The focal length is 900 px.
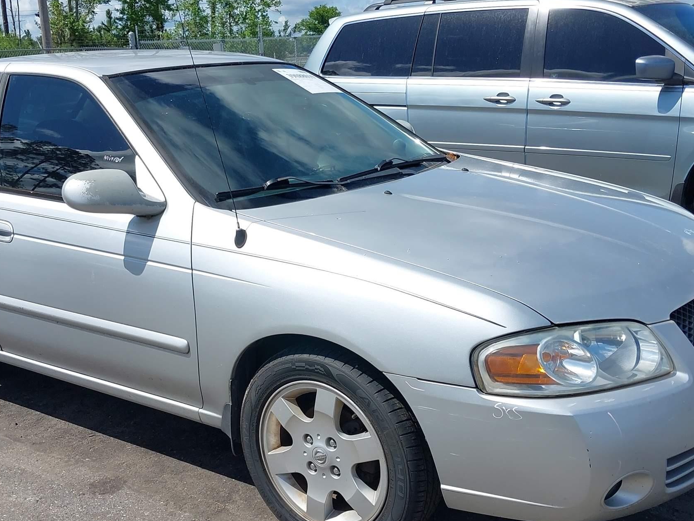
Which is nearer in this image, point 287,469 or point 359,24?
point 287,469

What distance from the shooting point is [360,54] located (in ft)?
26.6

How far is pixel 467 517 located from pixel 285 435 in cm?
76

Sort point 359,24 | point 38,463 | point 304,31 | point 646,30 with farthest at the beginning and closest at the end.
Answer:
point 304,31 > point 359,24 > point 646,30 > point 38,463

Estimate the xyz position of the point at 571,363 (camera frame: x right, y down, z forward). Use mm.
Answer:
(650, 301, 2624)

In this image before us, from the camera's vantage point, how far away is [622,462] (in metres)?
2.58

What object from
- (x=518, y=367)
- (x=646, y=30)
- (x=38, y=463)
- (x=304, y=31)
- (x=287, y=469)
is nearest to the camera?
(x=518, y=367)

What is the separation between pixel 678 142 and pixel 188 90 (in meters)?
4.19

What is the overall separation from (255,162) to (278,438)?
1.09m

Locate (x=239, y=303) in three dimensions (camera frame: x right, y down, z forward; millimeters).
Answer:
(-373, 147, 3079)

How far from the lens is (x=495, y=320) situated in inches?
103

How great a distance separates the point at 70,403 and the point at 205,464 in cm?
110

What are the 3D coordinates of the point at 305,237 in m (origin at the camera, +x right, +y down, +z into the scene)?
(-0.14, -0.08, 3.02)

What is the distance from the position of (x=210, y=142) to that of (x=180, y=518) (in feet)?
4.83

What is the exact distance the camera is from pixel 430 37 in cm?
770

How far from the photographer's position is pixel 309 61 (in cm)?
844

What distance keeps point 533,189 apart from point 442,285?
1.16 m

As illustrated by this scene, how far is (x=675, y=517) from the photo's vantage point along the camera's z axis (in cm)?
326

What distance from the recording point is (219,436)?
4.13 m

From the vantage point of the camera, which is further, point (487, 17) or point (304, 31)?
point (304, 31)

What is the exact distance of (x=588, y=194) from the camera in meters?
3.72

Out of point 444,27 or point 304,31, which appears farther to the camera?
point 304,31

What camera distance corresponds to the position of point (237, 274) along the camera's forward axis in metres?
3.09
